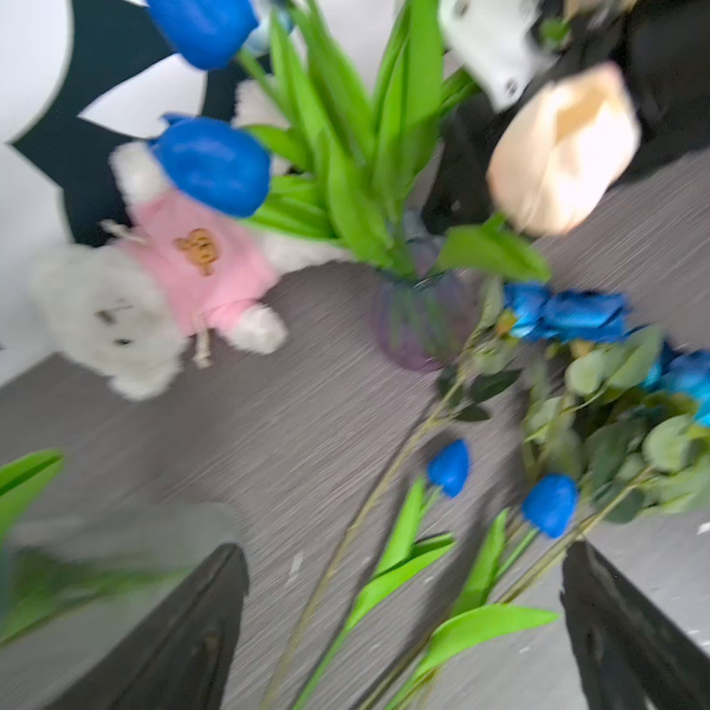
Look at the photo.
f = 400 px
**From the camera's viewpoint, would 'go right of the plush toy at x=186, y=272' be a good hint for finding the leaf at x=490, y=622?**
Yes

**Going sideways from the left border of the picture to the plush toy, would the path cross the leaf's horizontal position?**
No

